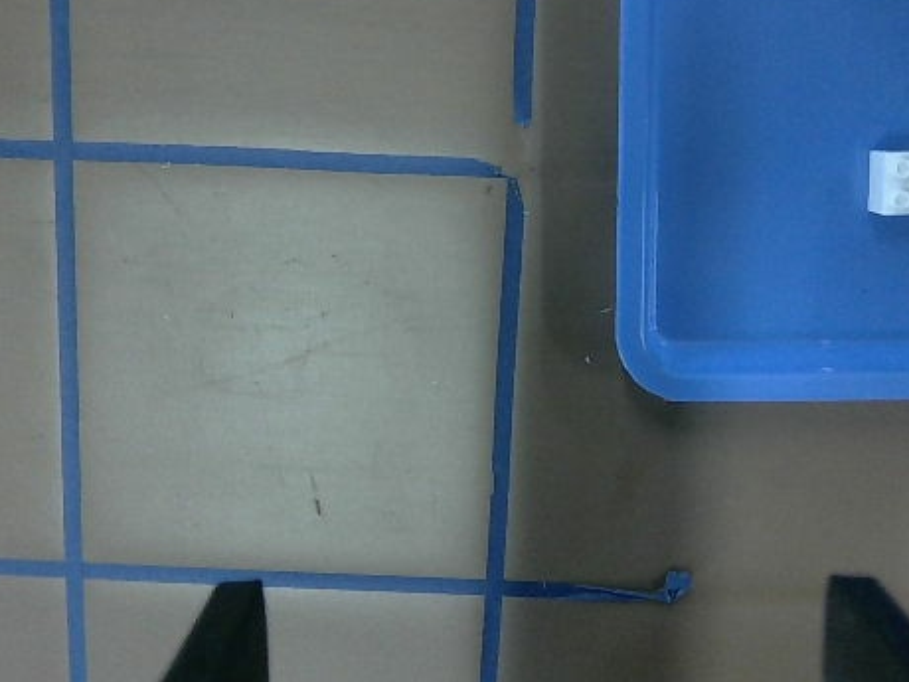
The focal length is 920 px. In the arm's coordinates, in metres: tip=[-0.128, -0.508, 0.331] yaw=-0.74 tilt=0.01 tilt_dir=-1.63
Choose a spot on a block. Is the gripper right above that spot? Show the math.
Block: at (906, 176)
Where the gripper would land: (501, 287)
Gap right in the image ≈ 0.204 m
Gap up in the image ≈ 0.057 m
Image right, in the arm's axes = (cos(yaw), sin(yaw)) = (cos(-0.74), sin(-0.74)) = (0.738, -0.674)
Image up, in the arm's axes = (-sin(yaw), cos(yaw)) = (0.674, 0.738)
Move = gap right * image right + gap up * image up = 0.204 * (0.738, -0.674) + 0.057 * (0.674, 0.738) = (0.189, -0.095) m
New position = tip + move = (-0.128, -0.508) + (0.189, -0.095) = (0.061, -0.603) m
Distance to move = sqrt(0.189^2 + (-0.095)^2) = 0.212 m
Lined up (within 0.02 m)? 0.212 >= 0.02, so no
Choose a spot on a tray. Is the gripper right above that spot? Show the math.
Tray: at (826, 12)
Where the gripper would land: (501, 287)
Gap right in the image ≈ 0.170 m
Gap up in the image ≈ 0.142 m
Image right, in the arm's axes = (cos(yaw), sin(yaw)) = (cos(-0.74), sin(-0.74)) = (0.738, -0.674)
Image up, in the arm's axes = (-sin(yaw), cos(yaw)) = (0.674, 0.738)
Move = gap right * image right + gap up * image up = 0.170 * (0.738, -0.674) + 0.142 * (0.674, 0.738) = (0.221, -0.010) m
New position = tip + move = (-0.128, -0.508) + (0.221, -0.010) = (0.093, -0.518) m
Distance to move = sqrt(0.221^2 + (-0.010)^2) = 0.221 m
Lined up (within 0.02 m)? 0.221 >= 0.02, so no
